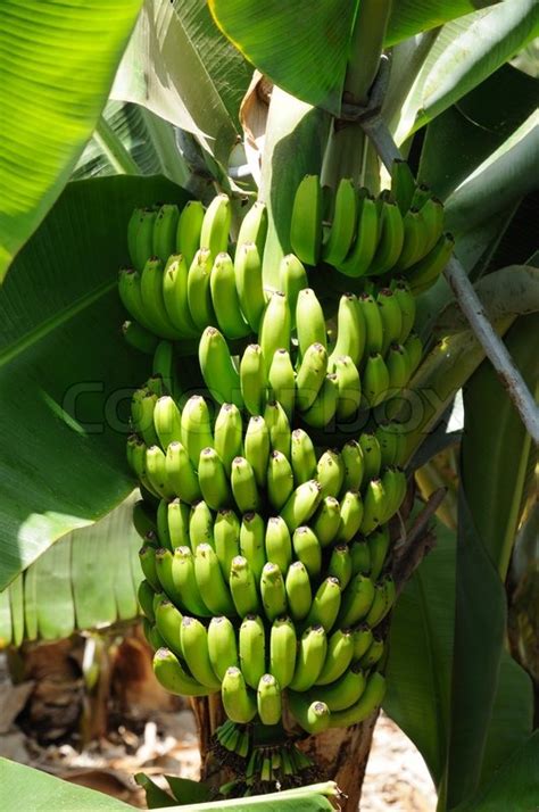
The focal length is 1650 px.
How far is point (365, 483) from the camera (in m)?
2.48
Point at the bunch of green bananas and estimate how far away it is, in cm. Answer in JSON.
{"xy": [270, 460], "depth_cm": 240.6}
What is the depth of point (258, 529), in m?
2.39
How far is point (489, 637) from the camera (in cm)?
287.0
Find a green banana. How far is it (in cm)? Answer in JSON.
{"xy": [249, 283], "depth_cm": 245.1}
